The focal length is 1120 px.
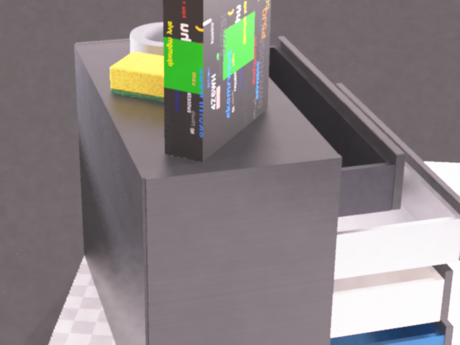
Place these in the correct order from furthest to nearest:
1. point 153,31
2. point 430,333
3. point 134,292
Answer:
1. point 153,31
2. point 430,333
3. point 134,292

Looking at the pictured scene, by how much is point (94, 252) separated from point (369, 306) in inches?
19.05

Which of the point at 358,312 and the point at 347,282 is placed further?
the point at 347,282

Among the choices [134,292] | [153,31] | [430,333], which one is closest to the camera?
[134,292]

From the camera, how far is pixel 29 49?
188.54 inches

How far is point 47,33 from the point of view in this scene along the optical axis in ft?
16.340

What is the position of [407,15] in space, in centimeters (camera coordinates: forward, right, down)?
(529.7, 83.8, -74.0)

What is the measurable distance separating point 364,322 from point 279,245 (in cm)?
19.5

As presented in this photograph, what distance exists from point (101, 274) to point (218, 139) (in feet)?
1.412

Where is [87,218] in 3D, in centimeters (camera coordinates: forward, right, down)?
(180.7, -22.9, 7.5)

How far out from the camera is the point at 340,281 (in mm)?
1631

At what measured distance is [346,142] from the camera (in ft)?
5.079

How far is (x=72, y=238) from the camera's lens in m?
3.303

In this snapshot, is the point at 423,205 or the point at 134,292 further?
the point at 423,205

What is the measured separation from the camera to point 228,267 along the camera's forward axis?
1392 mm

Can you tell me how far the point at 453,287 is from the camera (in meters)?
1.819

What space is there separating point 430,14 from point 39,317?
301.1 cm

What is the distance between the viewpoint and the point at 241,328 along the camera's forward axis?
1.437 meters

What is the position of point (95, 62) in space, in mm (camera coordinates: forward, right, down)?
(1663, -199, -163)

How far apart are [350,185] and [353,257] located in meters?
0.106

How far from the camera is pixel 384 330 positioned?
1.679m

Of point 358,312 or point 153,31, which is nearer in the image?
point 358,312

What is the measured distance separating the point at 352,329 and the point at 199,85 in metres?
0.420
